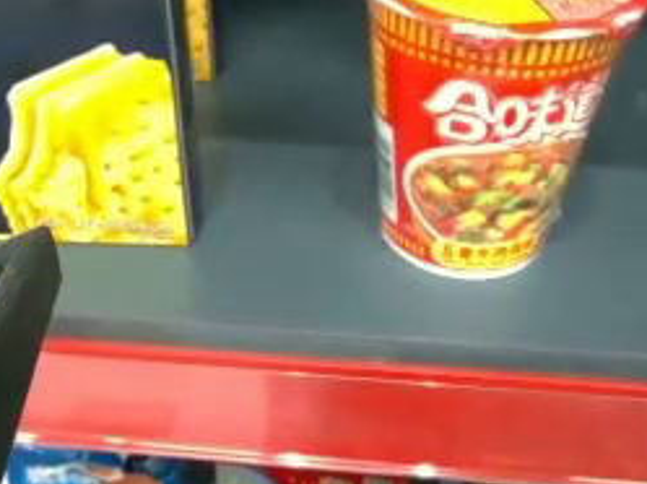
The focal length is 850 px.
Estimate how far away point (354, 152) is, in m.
0.37
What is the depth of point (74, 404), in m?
0.29
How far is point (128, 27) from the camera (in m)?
0.26
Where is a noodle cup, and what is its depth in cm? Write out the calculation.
Pixel: (500, 92)
Opposite edges: (374, 110), (604, 89)
Span in pixels = sqrt((604 - 374)**2 + (110 - 89)**2) = 231 px
True span ~ 7.3 cm
Depth = focal length * true span / span in pixels = 850 * 7.3 / 231 = 26.9 cm
